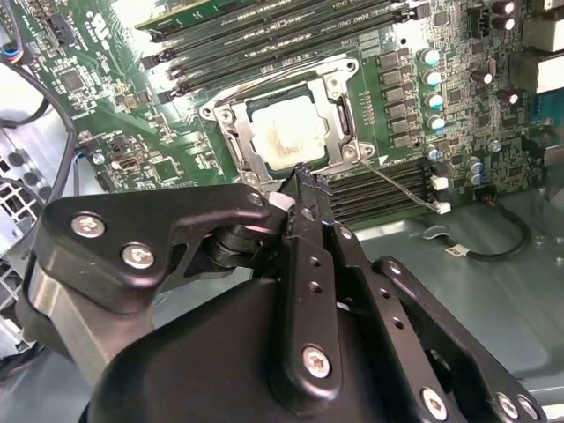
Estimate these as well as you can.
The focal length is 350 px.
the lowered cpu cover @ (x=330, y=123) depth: 8.6in
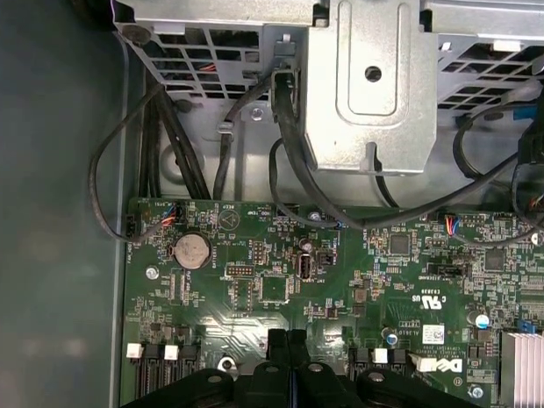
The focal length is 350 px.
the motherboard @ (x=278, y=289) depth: 8.1in
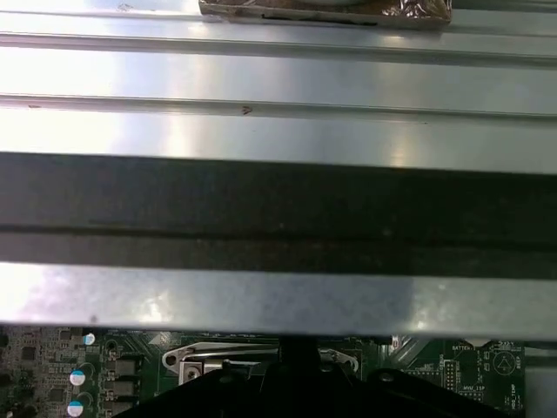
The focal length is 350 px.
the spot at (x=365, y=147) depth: 8.7in
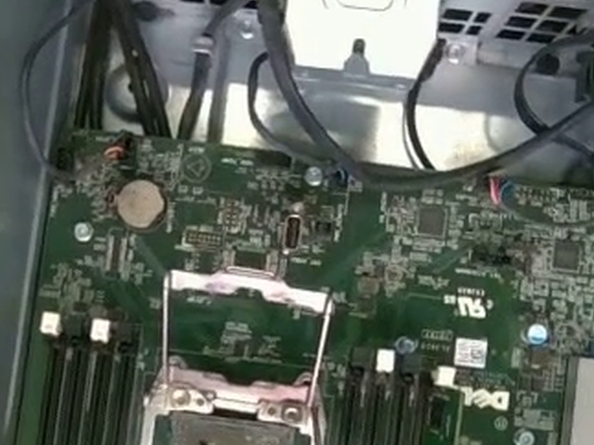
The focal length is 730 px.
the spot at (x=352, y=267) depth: 12.1in
